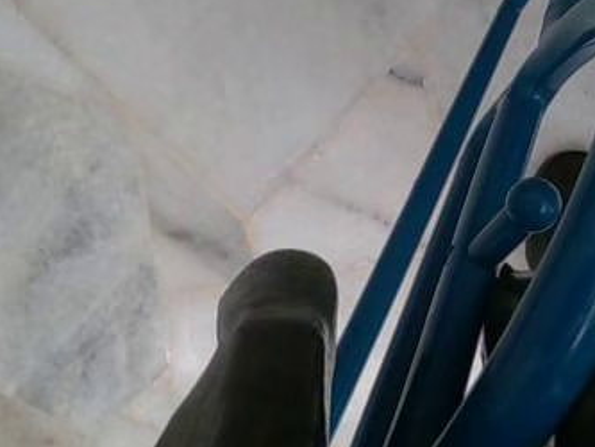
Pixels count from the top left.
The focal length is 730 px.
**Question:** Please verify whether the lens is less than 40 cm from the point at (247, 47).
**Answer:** no

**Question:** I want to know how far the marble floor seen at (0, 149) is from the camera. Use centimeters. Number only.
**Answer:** 74.7

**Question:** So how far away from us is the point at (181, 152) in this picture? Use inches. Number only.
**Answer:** 27.6

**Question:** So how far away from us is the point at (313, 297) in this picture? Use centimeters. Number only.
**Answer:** 8.5

